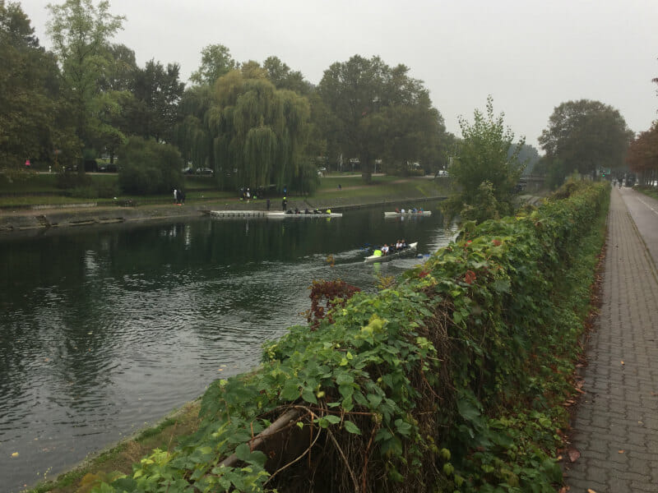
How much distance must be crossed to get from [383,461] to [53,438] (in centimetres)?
923

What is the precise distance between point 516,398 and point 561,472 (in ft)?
4.93

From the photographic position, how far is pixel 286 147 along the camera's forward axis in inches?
2191

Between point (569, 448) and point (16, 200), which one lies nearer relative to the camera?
point (569, 448)

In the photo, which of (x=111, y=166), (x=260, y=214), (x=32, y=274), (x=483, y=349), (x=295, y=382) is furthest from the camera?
(x=111, y=166)

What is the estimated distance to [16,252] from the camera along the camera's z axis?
3012 cm

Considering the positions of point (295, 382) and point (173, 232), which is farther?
point (173, 232)

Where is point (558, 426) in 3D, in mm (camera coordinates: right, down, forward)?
(2815, 2218, 6227)

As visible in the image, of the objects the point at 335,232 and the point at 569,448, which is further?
the point at 335,232

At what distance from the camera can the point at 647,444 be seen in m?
5.82

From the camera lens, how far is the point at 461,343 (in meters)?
5.27

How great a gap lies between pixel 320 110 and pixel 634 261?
65.5m

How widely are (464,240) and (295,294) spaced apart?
1382 centimetres

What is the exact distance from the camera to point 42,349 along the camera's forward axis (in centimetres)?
1504

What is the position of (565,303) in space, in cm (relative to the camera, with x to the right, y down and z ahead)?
(528, 128, 1132)

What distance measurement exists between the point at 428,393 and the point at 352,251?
28675 millimetres

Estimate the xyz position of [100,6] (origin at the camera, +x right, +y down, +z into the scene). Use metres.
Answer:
(-23.44, -24.62, 52.03)

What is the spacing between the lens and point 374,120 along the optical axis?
77.9 metres

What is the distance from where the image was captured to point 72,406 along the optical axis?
11664 mm

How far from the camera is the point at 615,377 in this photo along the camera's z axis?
7.85 metres

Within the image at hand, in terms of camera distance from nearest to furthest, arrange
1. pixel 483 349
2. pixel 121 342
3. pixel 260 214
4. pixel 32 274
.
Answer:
pixel 483 349 → pixel 121 342 → pixel 32 274 → pixel 260 214

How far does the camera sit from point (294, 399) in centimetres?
328

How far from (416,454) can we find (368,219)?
5034 cm
